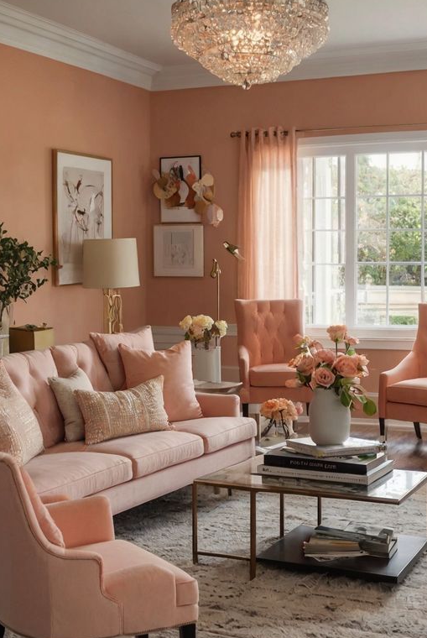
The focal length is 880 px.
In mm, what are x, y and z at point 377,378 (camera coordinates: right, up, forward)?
(1373, -494, 7319)

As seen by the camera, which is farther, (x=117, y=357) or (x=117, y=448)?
(x=117, y=357)

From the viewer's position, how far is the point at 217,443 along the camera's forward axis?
4860mm

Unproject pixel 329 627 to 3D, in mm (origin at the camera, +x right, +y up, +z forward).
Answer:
(432, -1150, 3258)

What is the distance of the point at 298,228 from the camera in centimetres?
747

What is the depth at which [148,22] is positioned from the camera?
6.29m

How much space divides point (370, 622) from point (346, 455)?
75 cm

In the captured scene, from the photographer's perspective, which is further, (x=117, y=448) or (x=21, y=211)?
(x=21, y=211)

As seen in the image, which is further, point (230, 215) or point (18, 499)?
point (230, 215)

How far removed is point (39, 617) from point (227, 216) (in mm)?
5468

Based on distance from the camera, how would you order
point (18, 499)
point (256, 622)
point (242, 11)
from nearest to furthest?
point (18, 499) < point (256, 622) < point (242, 11)

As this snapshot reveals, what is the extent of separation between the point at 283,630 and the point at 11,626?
1062 mm

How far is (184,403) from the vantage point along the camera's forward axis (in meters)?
5.11

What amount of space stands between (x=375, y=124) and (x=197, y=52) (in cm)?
329

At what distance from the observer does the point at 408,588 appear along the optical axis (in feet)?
11.9

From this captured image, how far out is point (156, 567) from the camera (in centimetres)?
271

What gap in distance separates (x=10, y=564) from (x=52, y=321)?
4.11 meters

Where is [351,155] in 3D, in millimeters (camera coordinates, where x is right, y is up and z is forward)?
(1149, 1363, 7343)

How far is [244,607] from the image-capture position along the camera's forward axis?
11.3 feet

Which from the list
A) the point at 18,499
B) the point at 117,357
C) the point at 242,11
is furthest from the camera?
the point at 117,357

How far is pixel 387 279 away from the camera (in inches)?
289

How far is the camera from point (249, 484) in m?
3.84

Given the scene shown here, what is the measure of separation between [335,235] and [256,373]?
1558 millimetres
